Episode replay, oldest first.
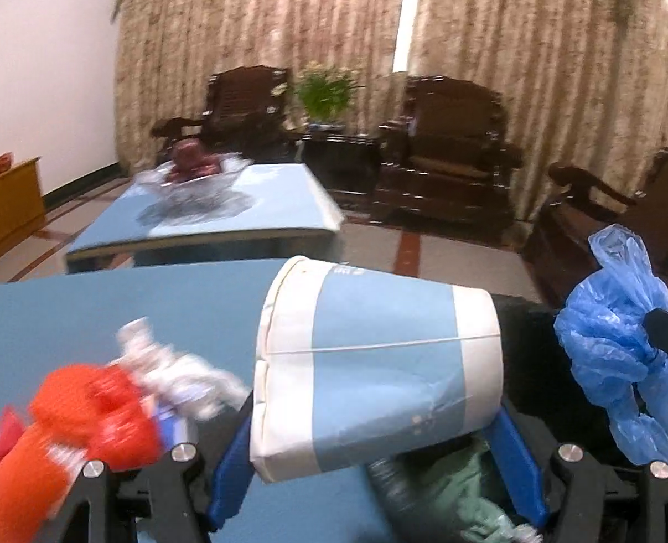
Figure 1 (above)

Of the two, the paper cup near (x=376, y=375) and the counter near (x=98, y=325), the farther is the counter.
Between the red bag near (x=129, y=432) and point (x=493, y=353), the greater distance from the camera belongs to the red bag near (x=129, y=432).
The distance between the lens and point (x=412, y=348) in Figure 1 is 9 centimeters.
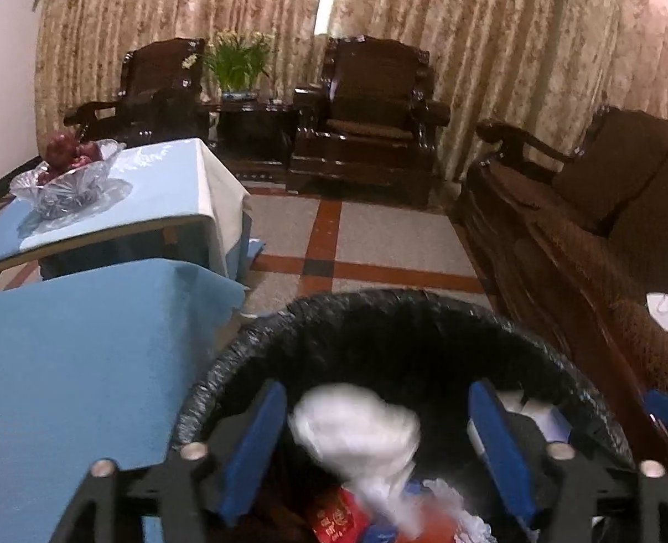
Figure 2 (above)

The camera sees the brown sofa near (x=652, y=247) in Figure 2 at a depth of 83 centimeters.
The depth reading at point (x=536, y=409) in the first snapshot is 37 centimeters.
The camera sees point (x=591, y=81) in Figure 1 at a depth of 181 centimeters.
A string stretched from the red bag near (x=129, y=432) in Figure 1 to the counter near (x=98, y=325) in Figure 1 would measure 25 centimeters.
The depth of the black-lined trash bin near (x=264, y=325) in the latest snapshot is 26 centimeters.
